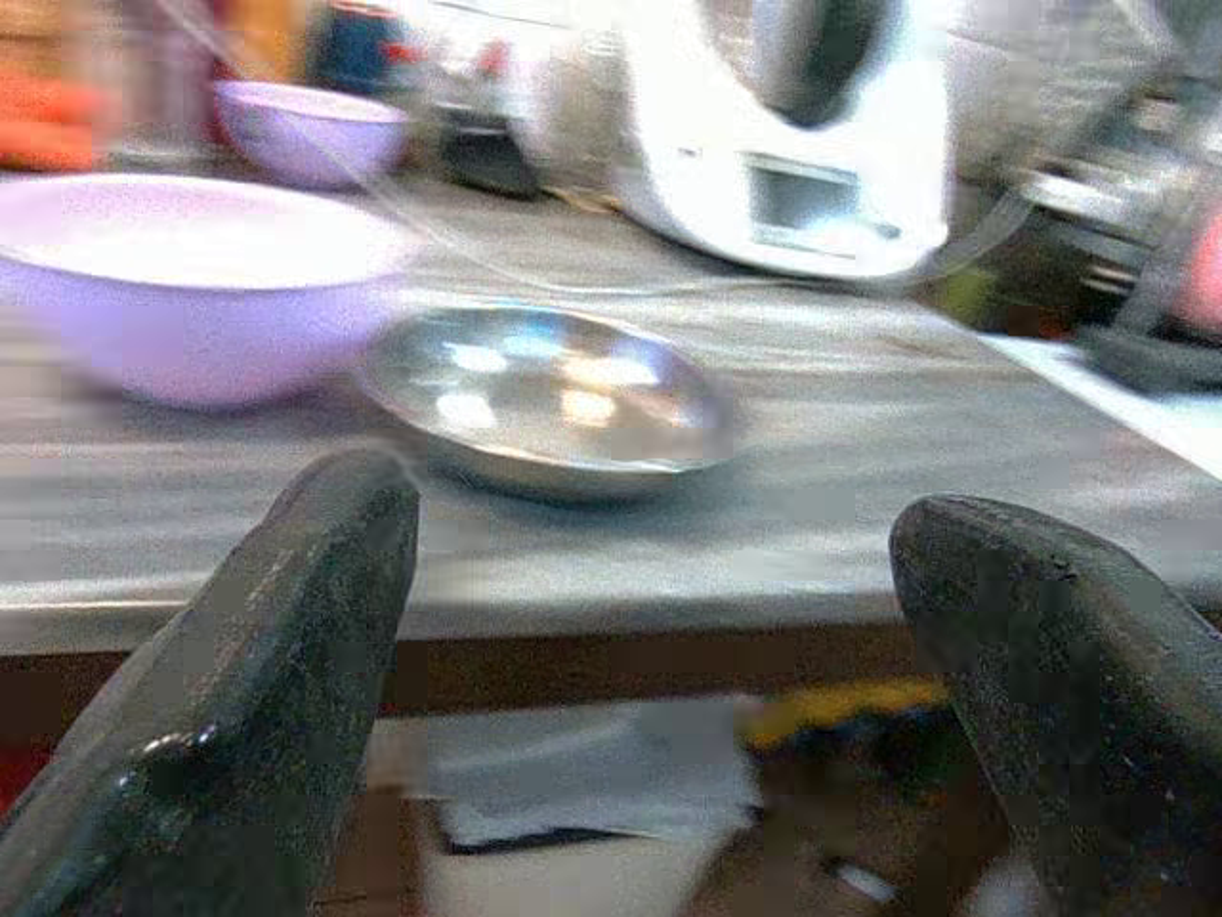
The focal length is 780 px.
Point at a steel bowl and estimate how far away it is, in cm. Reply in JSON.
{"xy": [550, 398], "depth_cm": 36.9}
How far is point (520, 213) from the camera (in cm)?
70.1
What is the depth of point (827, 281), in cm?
71.4
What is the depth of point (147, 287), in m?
0.244
